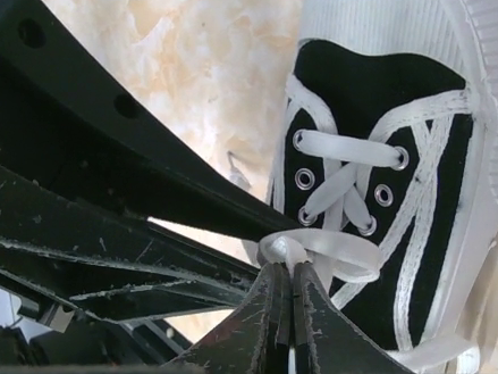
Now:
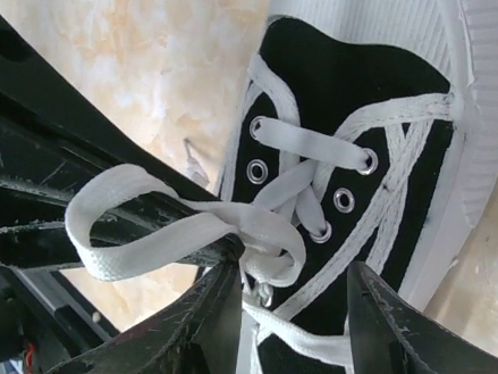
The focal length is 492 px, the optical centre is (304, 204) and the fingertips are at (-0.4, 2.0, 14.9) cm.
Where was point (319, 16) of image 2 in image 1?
[342, 35]
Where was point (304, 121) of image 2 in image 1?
[340, 129]
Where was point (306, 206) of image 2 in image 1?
[352, 204]
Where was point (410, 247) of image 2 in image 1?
[446, 232]
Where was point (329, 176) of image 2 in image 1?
[369, 176]
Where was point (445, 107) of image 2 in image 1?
[463, 102]
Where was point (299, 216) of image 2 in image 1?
[347, 214]
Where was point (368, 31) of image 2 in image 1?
[387, 43]
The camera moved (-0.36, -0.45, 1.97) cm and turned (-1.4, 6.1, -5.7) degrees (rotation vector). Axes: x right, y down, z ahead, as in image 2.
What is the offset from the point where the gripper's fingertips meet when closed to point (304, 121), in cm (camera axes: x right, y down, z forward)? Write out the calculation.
In image 1: (340, 129)
Lens distortion: small
With the camera's turn undone = (340, 129) rotated by (1.4, -6.1, 5.7) degrees = (296, 118)
Parallax in x = 296 - 304 = -8 px, too small to triangulate
Depth by eye ≈ 17.2 cm
Right of the camera = (x - centre x) × depth / focal length = (304 - 304) × 17.2 / 492 = 0.0 cm
Down from the camera = (y - centre y) × depth / focal length = (121 - 204) × 17.2 / 492 = -2.9 cm
Offset = (right, down, depth) - fingertips = (0.0, -2.9, 17.2) - (-0.4, 2.0, 14.9) = (0.4, -4.9, 2.3) cm
Would the fingertips close on that exact spot? no
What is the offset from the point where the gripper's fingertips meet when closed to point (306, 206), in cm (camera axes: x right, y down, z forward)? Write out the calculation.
In image 1: (352, 204)
Lens distortion: small
With the camera's turn undone = (352, 204) rotated by (1.4, -6.1, 5.7) degrees = (300, 194)
Parallax in y = 194 - 206 = -12 px
Pixels from centre = 194 - 204 = -10 px
Depth = (focal length × move down - pixels from centre × move ahead) / parallax = (492 × (-0.45) - (-10) × 1.97) / (-12) = (-221.4 - (-19.7)) / (-12) = -201.7 / (-12) = 16.8 cm
Right of the camera = (x - centre x) × depth / focal length = (306 - 304) × 16.8 / 492 = 0.1 cm
Down from the camera = (y - centre y) × depth / focal length = (206 - 204) × 16.8 / 492 = 0.1 cm
Offset = (right, down, depth) - fingertips = (0.1, 0.1, 16.8) - (-0.4, 2.0, 14.9) = (0.5, -1.9, 1.9) cm
Would the fingertips close on that exact spot? no
